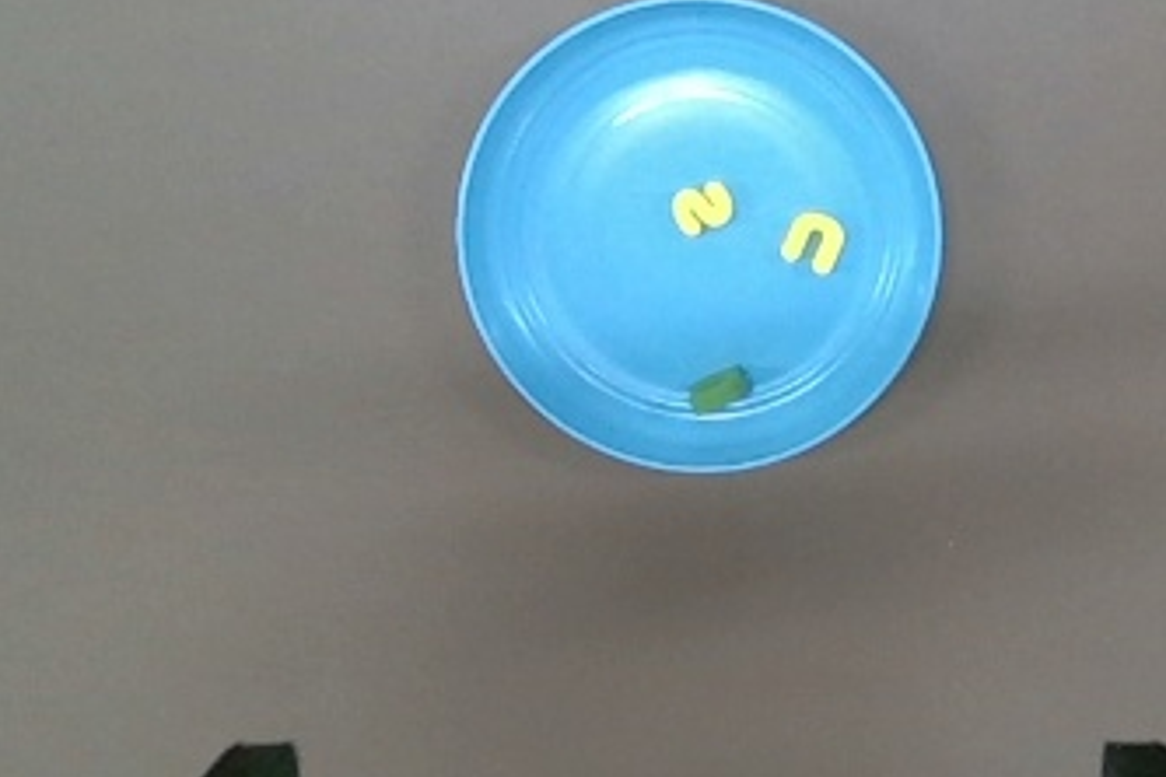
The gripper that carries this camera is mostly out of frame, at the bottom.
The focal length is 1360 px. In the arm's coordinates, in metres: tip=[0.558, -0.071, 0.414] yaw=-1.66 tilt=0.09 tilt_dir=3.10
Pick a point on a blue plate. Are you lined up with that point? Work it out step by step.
Blue plate: at (628, 281)
Spot straight below the gripper: (763, 231)
Error right in the image ≈ -0.057 m
Error up in the image ≈ -0.020 m
Image right, in the arm's axes = (cos(yaw), sin(yaw)) = (cos(-1.66), sin(-1.66)) = (-0.089, -0.996)
Image up, in the arm's axes = (-sin(yaw), cos(yaw)) = (0.996, -0.089)
Move = error right × image right + error up × image up = -0.057 × (-0.089, -0.996) + (-0.020) × (0.996, -0.089) = (-0.015, 0.059) m
Goal = tip + move = (0.558, -0.071) + (-0.015, 0.059) = (0.543, -0.012) m
Length of the move = √((-0.015)² + 0.059²) = 0.061 m
Lined up (within 0.02 m)? 0.061 ≥ 0.02, so no
